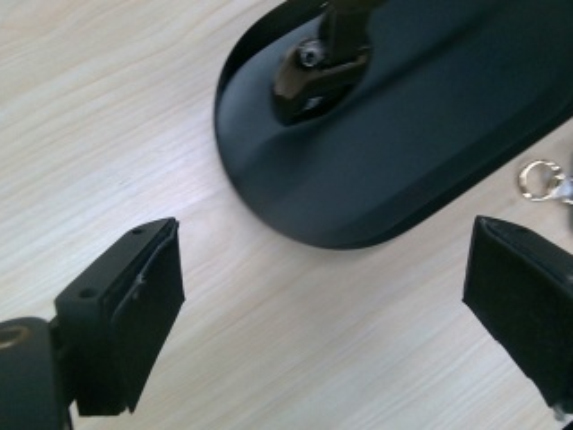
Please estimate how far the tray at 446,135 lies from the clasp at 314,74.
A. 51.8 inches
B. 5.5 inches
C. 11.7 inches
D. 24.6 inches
B
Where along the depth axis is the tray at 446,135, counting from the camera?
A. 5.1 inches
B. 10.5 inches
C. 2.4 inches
B
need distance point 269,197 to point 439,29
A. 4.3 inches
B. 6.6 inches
B
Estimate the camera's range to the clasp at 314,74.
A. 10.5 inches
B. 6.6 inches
B
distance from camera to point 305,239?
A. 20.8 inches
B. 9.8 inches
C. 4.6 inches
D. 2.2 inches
B
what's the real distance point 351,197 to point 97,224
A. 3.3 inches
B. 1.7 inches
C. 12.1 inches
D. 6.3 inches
D
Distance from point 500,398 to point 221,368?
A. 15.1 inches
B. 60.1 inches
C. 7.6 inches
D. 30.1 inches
C
